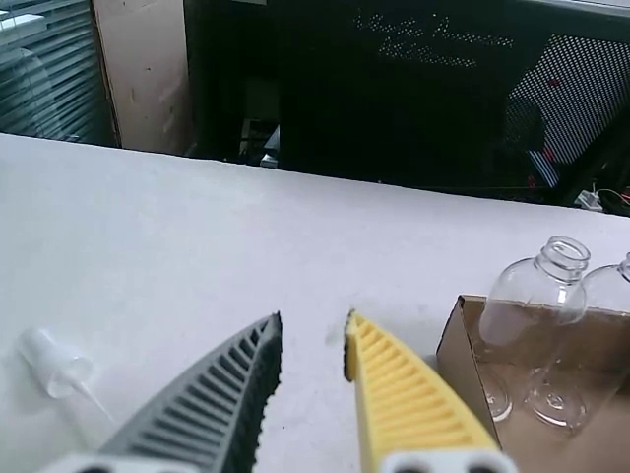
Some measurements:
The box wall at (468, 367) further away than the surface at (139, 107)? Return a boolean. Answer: False
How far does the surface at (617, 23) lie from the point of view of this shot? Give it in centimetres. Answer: I'd estimate 42.6 cm.
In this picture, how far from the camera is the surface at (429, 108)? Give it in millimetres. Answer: I'd estimate 565 mm.
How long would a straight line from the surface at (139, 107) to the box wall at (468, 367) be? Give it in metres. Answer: That's roughly 0.991 m.
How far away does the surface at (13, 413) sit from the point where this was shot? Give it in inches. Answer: Roughly 9.1 in from the viewpoint.
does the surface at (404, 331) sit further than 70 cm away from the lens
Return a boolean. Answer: False
